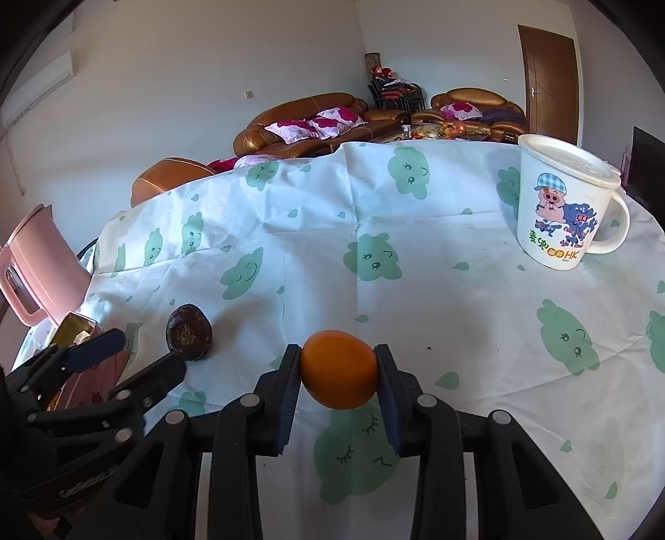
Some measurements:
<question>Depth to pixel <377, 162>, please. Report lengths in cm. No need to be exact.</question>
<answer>around 25 cm</answer>
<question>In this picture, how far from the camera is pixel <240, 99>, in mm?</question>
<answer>around 2037 mm</answer>
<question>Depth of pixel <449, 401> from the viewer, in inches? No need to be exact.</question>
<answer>around 5 in</answer>
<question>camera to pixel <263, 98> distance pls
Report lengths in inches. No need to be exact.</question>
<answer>around 87 in</answer>
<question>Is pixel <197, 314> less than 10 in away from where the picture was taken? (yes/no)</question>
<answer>yes</answer>
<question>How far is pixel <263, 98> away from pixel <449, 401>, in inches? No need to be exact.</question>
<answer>around 124 in</answer>
